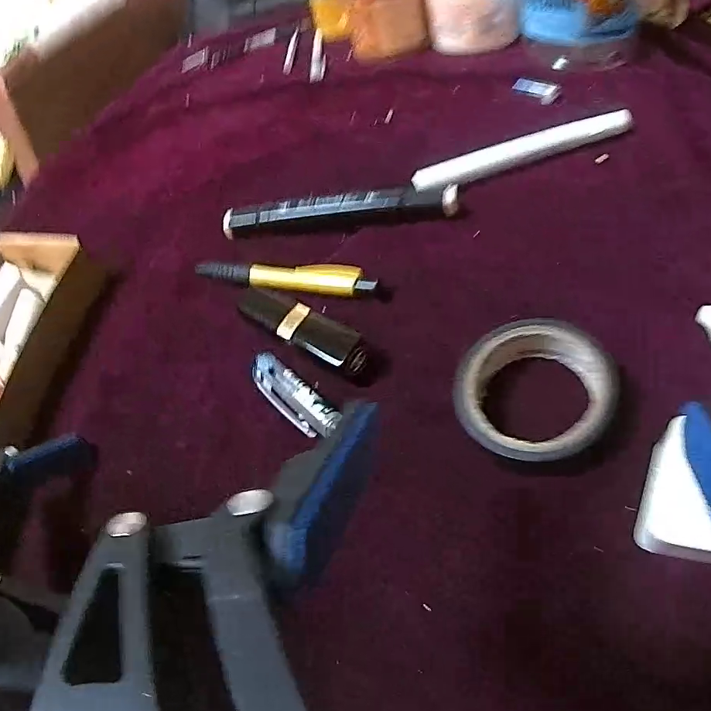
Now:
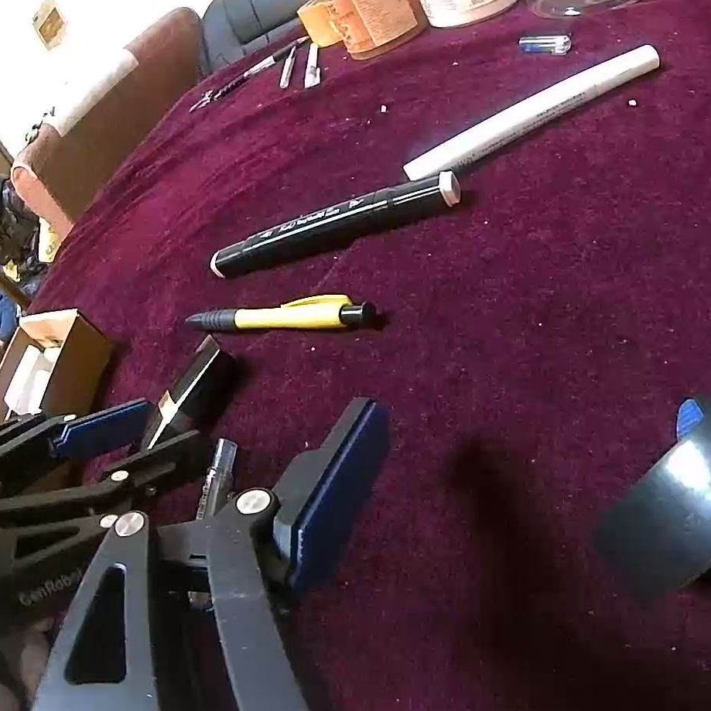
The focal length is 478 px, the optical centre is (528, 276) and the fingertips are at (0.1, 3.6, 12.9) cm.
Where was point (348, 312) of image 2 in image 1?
[361, 284]
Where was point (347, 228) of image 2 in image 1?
[359, 218]
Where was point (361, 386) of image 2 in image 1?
[366, 348]
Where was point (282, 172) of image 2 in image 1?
[290, 149]
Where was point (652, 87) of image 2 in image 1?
[622, 145]
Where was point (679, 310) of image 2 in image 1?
[617, 322]
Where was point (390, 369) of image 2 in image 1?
[393, 337]
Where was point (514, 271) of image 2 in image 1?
[498, 275]
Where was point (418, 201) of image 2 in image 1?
[422, 207]
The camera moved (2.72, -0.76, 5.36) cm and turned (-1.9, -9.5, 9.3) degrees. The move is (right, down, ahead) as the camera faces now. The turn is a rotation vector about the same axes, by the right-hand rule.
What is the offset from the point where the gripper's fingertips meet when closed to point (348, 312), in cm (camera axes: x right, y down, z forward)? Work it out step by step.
In image 1: (361, 284)
Lens distortion: small
Without the rotation = (361, 284) rotated by (1.9, 9.5, -9.3) degrees = (448, 288)
Disparity in x = 448 - 348 = 100 px
Pixels from centre = 448 - 528 = -80 px
Depth = (focal length · move right - pixels from centre · move ahead) / disparity = (478 · 2.72 - (-80) · 5.36) / 100 = (1300.16 - (-428.8)) / 100 = 1728.96 / 100 = 17.3 cm
Right of the camera ≈ -6.9 cm
Down from the camera ≈ 1.3 cm
From the fingertips = (right, down, depth) - fingertips = (-6.9, 1.3, 17.3) - (0.1, 3.6, 12.9) = (-7.0, -2.3, 4.4) cm
Is that point where the fingertips would close? no
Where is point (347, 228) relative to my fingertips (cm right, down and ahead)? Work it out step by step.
In image 1: (359, 218)
Lens distortion: small
Without the rotation = (359, 218) rotated by (1.9, 9.5, -9.3) degrees = (435, 226)
Disparity in x = 435 - 347 = 88 px
Pixels from centre = 435 - 528 = -93 px
Depth = (focal length · move right - pixels from centre · move ahead) / disparity = (478 · 2.72 - (-93) · 5.36) / 88 = (1300.16 - (-498.48)) / 88 = 1798.64 / 88 = 20.4 cm
Right of the camera ≈ -8.2 cm
Down from the camera ≈ -2.2 cm
From the fingertips = (right, down, depth) - fingertips = (-8.2, -2.2, 20.4) - (0.1, 3.6, 12.9) = (-8.3, -5.8, 7.5) cm
Is that point where the fingertips would close? no
